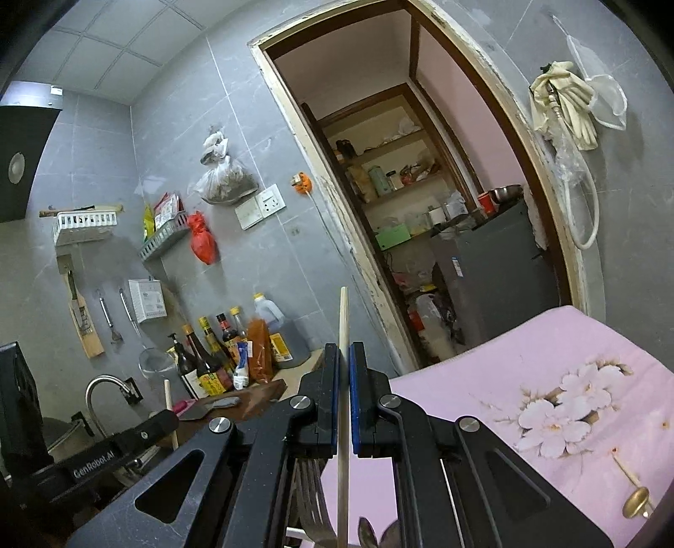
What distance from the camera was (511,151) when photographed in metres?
0.940

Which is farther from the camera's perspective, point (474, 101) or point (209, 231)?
point (474, 101)

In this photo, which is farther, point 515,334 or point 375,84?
point 375,84

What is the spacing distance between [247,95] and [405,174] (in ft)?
4.807

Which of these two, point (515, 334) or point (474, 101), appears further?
point (474, 101)

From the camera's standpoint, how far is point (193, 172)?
81.7 centimetres

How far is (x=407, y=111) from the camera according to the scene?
176.5cm

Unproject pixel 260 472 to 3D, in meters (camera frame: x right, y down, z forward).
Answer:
(-0.019, 0.046, 0.049)

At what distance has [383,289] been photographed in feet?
2.639

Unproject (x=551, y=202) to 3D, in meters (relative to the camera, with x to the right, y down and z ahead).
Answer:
(0.724, -0.280, 0.626)

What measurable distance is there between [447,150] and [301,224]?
1.539m

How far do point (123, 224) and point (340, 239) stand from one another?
886 millimetres

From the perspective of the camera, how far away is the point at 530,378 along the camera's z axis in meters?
0.277

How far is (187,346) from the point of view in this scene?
0.775 meters

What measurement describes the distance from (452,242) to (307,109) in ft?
4.089

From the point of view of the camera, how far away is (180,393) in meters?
0.758

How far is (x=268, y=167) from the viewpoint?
0.764 metres
